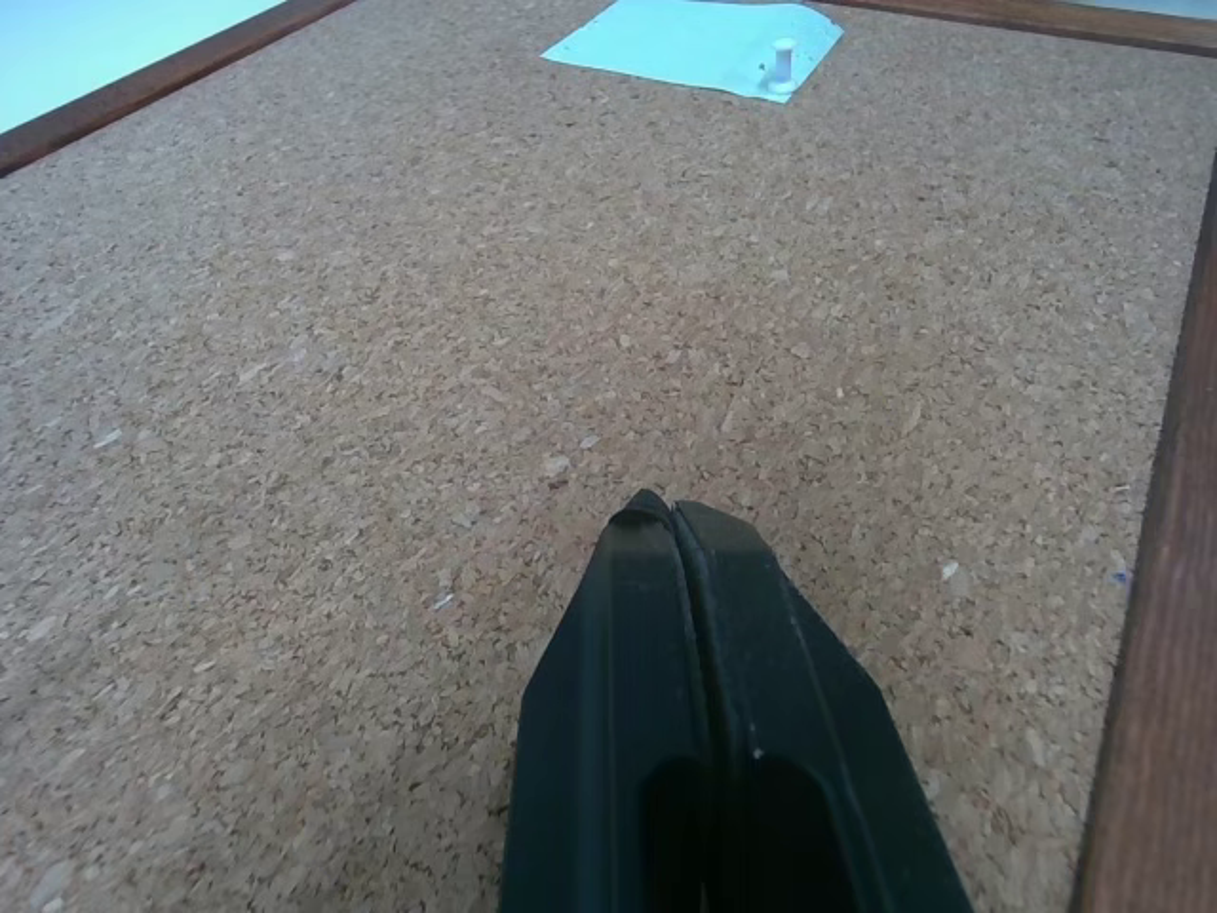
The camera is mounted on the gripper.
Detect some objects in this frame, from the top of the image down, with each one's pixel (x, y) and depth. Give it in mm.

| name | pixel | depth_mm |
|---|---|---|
| light blue paper | [681, 42] | 217 |
| white push pin | [782, 77] | 196 |
| cork board | [333, 366] | 134 |

